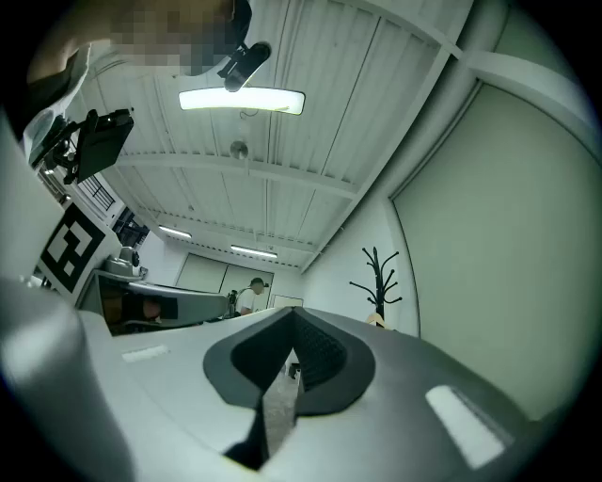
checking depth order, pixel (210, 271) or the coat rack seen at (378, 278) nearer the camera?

It's the coat rack seen at (378, 278).

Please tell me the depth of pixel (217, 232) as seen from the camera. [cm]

Approximately 328 centimeters.

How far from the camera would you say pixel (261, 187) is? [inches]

Around 86 inches.

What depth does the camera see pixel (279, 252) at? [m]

It's roughly 4.23 meters from the lens.

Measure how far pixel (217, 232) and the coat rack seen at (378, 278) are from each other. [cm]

approx 355 centimeters

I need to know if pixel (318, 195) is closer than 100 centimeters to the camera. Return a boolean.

false

